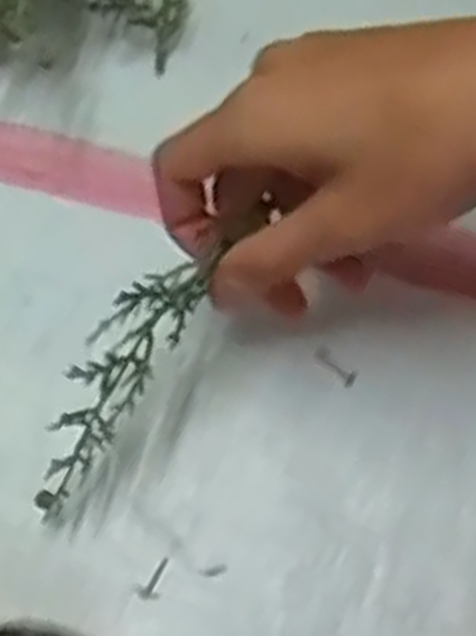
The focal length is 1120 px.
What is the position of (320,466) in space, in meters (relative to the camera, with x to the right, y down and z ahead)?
(0.031, 0.057, 0.430)

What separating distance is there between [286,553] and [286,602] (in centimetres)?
1.8

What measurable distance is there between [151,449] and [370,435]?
86 millimetres

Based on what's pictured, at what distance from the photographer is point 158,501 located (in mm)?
431

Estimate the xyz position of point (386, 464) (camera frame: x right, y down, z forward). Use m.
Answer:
(0.057, 0.056, 0.430)

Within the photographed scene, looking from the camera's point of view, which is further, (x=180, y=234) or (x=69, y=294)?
(x=69, y=294)

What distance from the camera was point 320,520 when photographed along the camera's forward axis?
42.3 cm

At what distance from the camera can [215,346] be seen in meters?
0.448

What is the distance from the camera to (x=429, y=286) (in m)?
0.448

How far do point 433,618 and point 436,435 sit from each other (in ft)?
0.224

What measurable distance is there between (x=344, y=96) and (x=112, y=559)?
0.198 meters

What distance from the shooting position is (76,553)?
0.427 m

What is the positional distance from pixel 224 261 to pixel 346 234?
53mm

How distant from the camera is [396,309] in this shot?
444 millimetres

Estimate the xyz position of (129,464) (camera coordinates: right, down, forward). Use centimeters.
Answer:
(-4.2, 5.7, 43.7)

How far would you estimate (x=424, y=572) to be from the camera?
1.375ft

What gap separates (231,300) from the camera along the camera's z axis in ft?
1.320

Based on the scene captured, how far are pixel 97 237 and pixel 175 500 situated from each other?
0.359 ft

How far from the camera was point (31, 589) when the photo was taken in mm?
422
